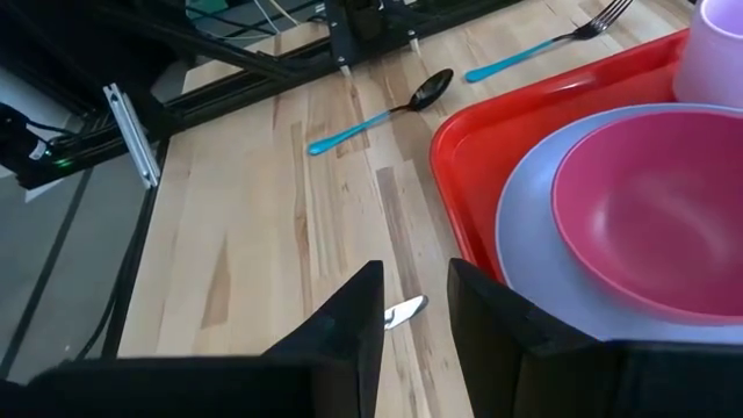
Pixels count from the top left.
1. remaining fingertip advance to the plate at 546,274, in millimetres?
Approximately 169 mm.
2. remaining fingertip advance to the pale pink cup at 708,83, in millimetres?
Approximately 235 mm.
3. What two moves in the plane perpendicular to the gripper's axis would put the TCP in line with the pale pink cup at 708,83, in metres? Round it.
Right: 0.27 m; up: 0.04 m.
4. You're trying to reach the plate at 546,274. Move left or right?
Right.
